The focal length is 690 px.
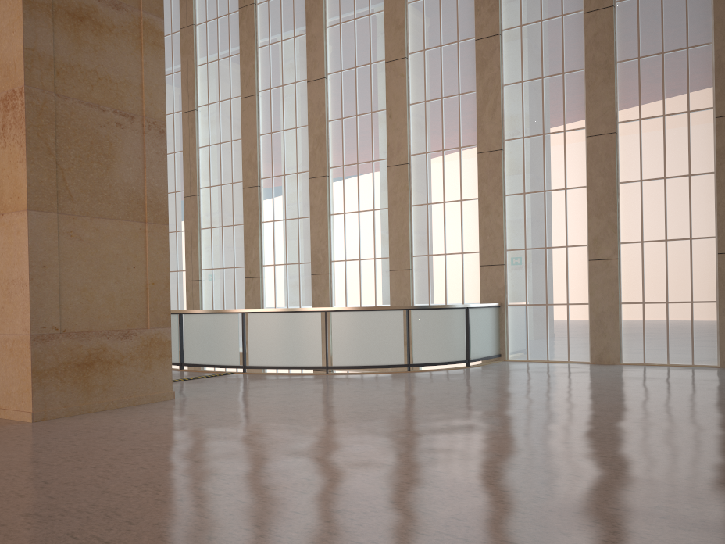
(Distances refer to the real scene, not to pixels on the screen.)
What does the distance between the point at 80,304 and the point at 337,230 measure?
44.0 ft

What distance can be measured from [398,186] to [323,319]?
5491 millimetres

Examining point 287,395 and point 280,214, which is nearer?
point 287,395

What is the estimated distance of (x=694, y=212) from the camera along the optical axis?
1854 cm

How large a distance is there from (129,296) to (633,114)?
47.0ft

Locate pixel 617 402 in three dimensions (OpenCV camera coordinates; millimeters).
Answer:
(4554, 2326, 12341)

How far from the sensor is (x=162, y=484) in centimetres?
710

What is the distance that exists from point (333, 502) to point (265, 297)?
20.5m

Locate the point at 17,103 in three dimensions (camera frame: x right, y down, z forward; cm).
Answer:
(-577, -281, 1160)

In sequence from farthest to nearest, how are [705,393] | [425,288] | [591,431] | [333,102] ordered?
[333,102] > [425,288] > [705,393] > [591,431]

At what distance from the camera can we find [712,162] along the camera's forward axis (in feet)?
60.2

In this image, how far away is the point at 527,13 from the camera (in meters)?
21.2

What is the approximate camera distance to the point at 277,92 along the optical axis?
2646 cm

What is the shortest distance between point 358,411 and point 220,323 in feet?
27.7

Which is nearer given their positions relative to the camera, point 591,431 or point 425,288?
point 591,431

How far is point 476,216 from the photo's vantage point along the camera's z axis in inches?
863

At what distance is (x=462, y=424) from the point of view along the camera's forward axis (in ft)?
33.9

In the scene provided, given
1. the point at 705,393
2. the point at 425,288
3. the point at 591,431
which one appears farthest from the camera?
the point at 425,288

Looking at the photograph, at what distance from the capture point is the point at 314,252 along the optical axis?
25148 millimetres

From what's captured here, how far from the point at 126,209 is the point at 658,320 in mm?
14025

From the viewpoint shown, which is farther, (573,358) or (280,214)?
(280,214)

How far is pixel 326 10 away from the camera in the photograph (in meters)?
25.3

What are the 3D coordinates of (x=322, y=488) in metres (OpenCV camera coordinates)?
(-0.41, 2.18, 6.86)
